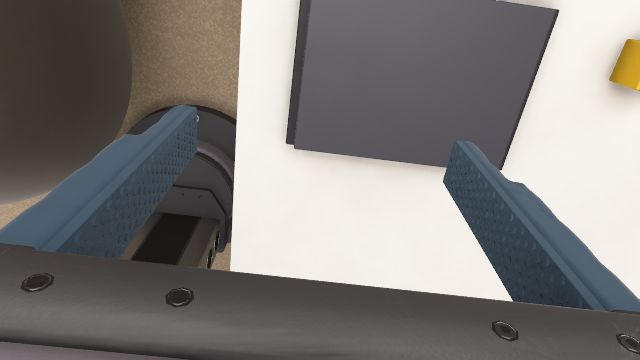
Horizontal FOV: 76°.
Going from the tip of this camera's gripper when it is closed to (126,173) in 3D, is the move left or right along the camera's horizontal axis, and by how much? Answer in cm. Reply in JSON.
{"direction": "left", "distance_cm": 6.4}

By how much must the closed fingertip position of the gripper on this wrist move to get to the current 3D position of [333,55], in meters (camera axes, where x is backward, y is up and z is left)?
(-0.208, 0.110, -0.011)

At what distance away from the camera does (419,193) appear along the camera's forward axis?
515mm

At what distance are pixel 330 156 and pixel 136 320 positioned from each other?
0.43 metres

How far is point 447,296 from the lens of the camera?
0.263 ft

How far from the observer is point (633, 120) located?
472 mm

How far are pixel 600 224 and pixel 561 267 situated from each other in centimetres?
51.8

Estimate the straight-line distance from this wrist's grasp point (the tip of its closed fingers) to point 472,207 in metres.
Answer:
0.08

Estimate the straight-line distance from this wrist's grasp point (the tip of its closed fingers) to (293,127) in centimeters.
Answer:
26.0

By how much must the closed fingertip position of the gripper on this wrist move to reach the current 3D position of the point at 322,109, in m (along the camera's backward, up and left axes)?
(-0.233, 0.059, 0.000)

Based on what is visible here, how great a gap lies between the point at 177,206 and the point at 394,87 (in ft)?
2.98

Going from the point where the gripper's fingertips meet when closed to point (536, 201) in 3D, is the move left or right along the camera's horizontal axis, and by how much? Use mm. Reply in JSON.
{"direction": "right", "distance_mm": 78}

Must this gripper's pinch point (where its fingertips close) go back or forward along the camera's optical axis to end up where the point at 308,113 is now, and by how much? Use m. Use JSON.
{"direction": "forward", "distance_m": 0.235}

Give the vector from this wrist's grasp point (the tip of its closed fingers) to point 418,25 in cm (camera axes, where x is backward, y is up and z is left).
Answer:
(-19.5, 13.6, -9.5)

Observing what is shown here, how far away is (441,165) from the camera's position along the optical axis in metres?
0.47

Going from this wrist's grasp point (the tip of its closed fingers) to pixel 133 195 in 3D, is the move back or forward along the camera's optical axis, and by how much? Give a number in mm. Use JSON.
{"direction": "back", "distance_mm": 73}

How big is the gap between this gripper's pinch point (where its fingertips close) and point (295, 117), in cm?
25.7

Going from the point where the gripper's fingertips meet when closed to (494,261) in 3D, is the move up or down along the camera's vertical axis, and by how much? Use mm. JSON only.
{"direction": "down", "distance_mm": 48}

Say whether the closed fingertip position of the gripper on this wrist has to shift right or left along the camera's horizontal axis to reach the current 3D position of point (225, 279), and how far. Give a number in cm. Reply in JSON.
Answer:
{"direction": "left", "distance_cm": 2.0}

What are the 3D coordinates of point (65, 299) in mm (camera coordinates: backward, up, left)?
(-67, -20, 42)
